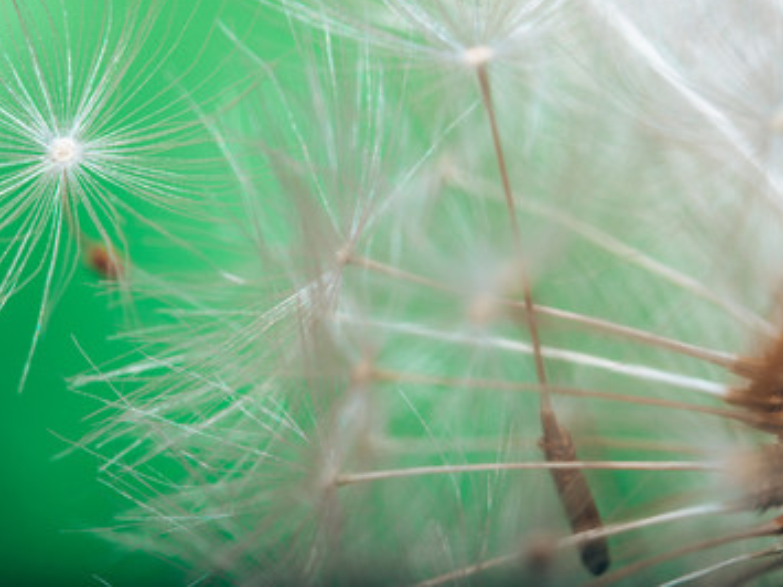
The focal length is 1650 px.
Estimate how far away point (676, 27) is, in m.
0.040
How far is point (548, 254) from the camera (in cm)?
3.8
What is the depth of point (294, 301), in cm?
3.9
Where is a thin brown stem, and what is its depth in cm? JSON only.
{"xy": [548, 415], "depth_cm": 3.7}
